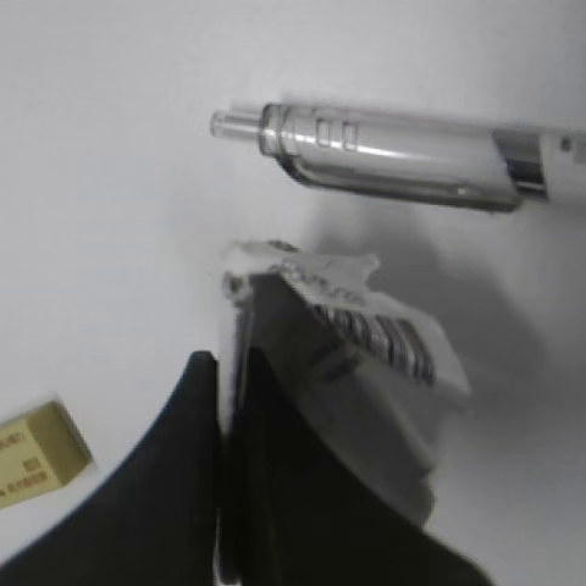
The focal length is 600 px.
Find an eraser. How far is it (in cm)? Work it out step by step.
Position in the image: (23, 455)
Edge pixels: (5, 420), (42, 494)
Apparent size = √((42 - 5)² + (494 - 420)²) = 83 px
Physical size ≈ 2.2 cm
Depth = focal length × physical size / apparent size = 600 × 2.2 / 83 = 15.9 cm
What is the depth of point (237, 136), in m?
0.125
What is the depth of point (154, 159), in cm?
13.4
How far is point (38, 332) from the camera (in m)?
0.160
